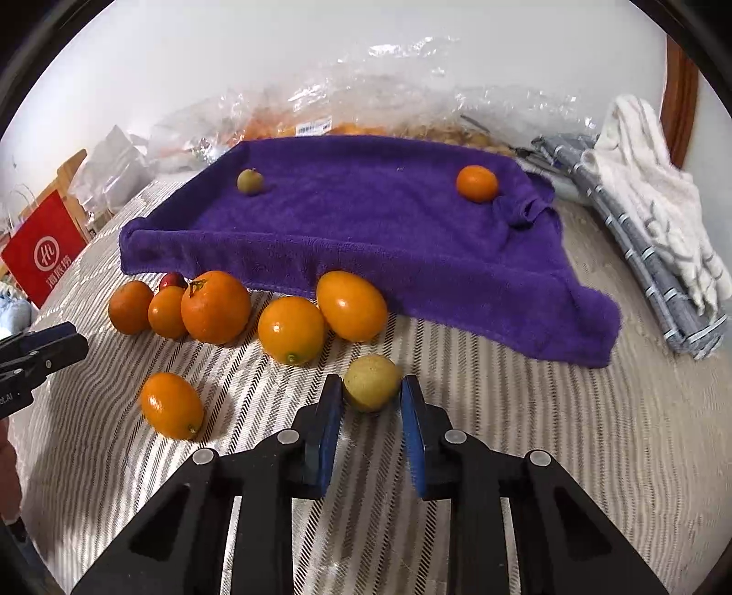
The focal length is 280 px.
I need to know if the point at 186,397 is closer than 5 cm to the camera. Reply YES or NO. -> NO.
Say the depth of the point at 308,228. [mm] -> 208 mm, roughly.
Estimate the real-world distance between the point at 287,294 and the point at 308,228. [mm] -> Estimated: 66 mm.
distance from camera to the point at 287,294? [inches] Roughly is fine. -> Close to 7 in.
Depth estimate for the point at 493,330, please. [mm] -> Estimated at 145 mm.
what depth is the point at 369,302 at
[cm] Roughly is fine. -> Somewhere near 13 cm.
